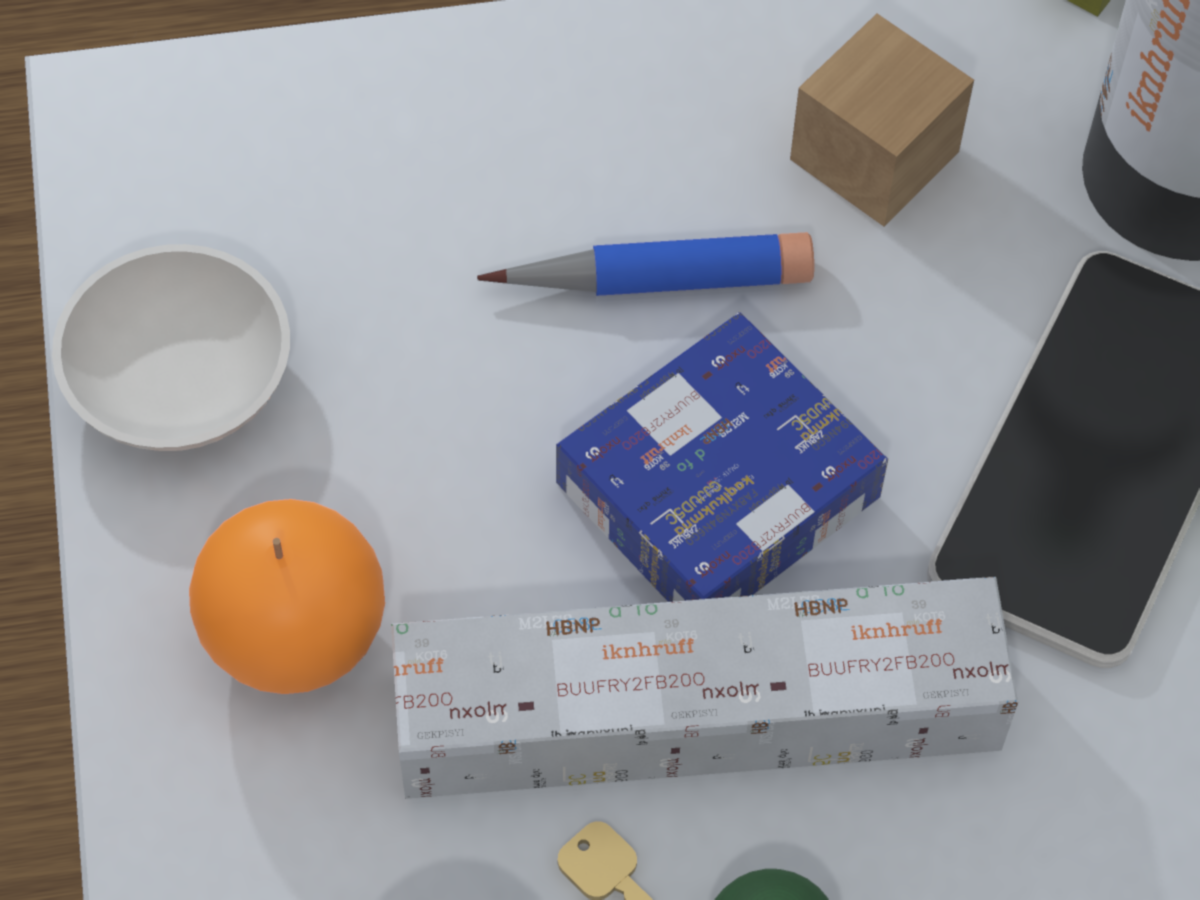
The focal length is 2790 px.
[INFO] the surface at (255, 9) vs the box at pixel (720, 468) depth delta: 1.11 metres
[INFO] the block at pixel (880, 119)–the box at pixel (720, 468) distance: 0.15 metres
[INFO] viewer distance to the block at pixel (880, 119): 0.99 metres
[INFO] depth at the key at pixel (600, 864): 0.89 metres
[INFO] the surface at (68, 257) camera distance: 1.01 metres
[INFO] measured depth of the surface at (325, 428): 0.97 metres
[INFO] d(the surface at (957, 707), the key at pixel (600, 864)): 0.12 metres
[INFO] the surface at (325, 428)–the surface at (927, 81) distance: 0.25 metres
